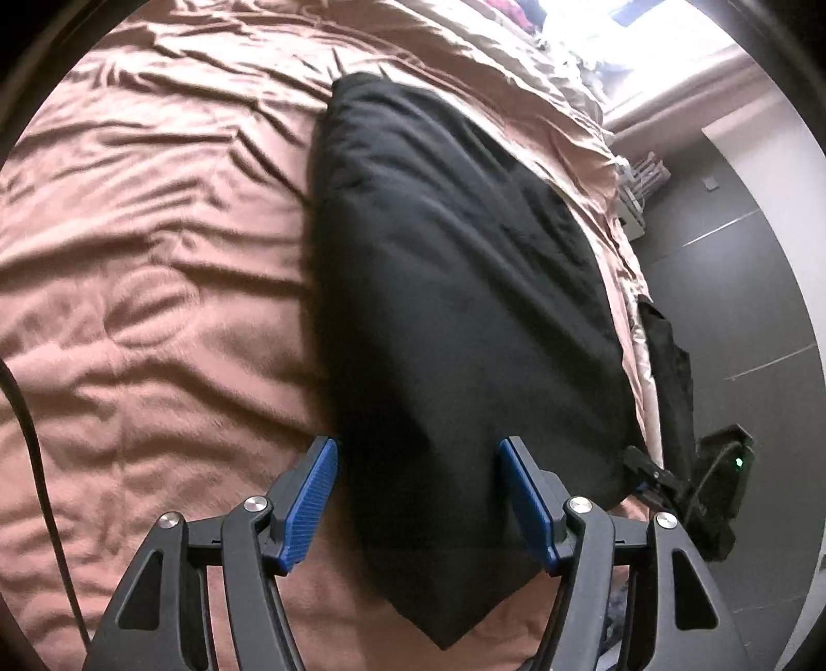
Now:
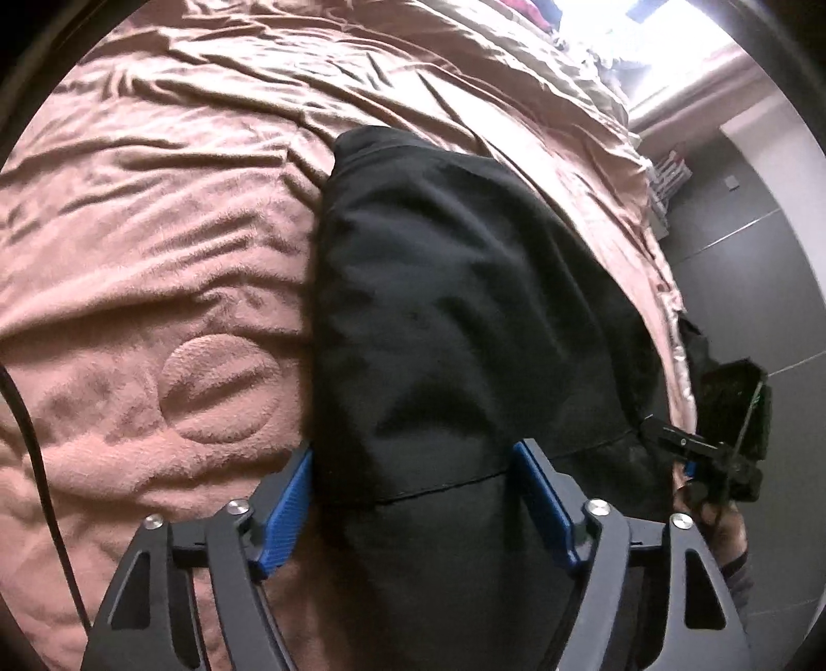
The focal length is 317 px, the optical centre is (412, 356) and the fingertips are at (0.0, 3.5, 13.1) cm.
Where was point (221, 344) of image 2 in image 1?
[158, 273]
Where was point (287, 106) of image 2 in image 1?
[245, 94]
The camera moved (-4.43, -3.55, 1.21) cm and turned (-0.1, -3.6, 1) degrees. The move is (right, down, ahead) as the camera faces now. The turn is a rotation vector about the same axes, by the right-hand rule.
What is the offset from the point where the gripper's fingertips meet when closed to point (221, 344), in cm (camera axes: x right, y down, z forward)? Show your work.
Match in image 1: (158, 273)
Lens distortion: too large to triangulate
Estimated depth ≈ 11.6 cm
Right of the camera ≈ -8.0 cm
Down from the camera ≈ -0.5 cm
From the fingertips = (right, down, depth) − fingertips = (-8.0, -0.5, 11.6) − (0.0, 3.5, 13.1) = (-8.0, -4.0, -1.5) cm
Between the fingers? no
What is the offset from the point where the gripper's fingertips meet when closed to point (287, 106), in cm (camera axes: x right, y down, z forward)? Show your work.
Match in image 1: (245, 94)
Lens distortion: too large to triangulate
Estimated depth ≈ 17.3 cm
Right of the camera ≈ -9.6 cm
Down from the camera ≈ -19.2 cm
From the fingertips = (right, down, depth) − fingertips = (-9.6, -19.2, 17.3) − (0.0, 3.5, 13.1) = (-9.6, -22.7, 4.2) cm
Between the fingers? no
